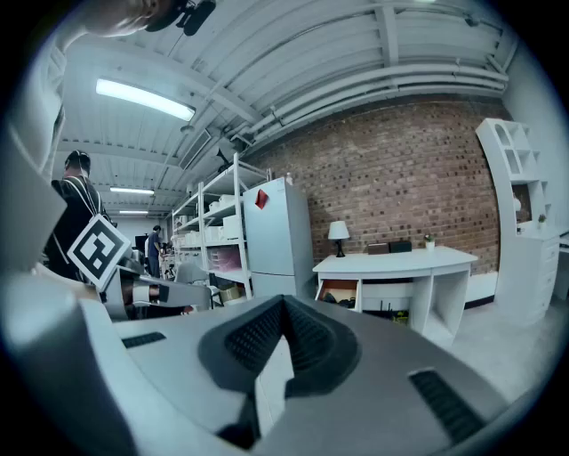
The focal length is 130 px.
What's the z-distance of the surface at column 283, row 191 from the camera? Answer: about 43.4 inches
Checking: how far is the surface at column 215, row 187 from my camera right now? Answer: about 70.0 inches
For my depth test, please say which of the surface at column 397, row 268 and the surface at column 380, row 118 is the farther object. Answer: the surface at column 380, row 118
In the actual world, the surface at column 380, row 118 is how far from the surface at column 397, row 268? Answer: about 65.2 inches
Estimate depth: the surface at column 268, row 276. Answer: about 47.1 inches
From where the camera stands, is the surface at column 238, row 118 or the surface at column 329, row 126 closer? Answer: the surface at column 329, row 126
